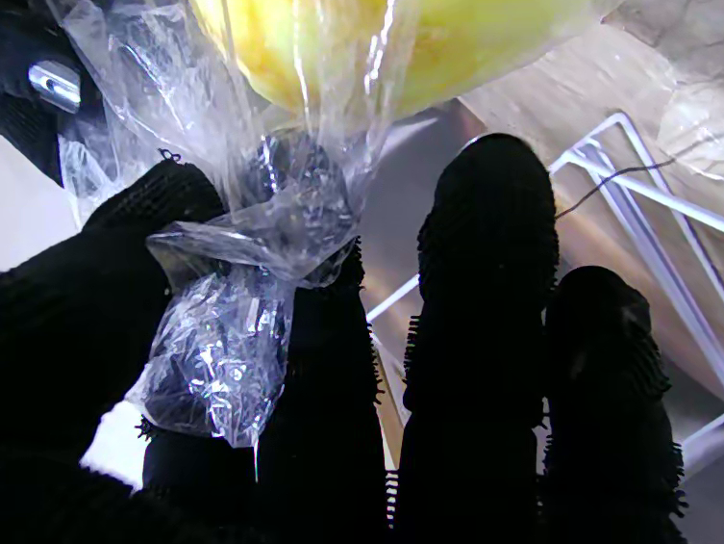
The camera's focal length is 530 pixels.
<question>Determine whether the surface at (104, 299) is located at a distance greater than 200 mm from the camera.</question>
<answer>No</answer>
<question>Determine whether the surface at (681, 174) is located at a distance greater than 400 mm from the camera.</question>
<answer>No</answer>
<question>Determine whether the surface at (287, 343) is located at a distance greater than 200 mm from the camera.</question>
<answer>No</answer>
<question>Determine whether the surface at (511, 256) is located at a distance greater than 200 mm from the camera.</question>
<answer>No</answer>
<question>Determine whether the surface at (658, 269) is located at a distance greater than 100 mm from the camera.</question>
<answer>Yes</answer>
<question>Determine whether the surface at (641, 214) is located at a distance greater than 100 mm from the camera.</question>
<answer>Yes</answer>
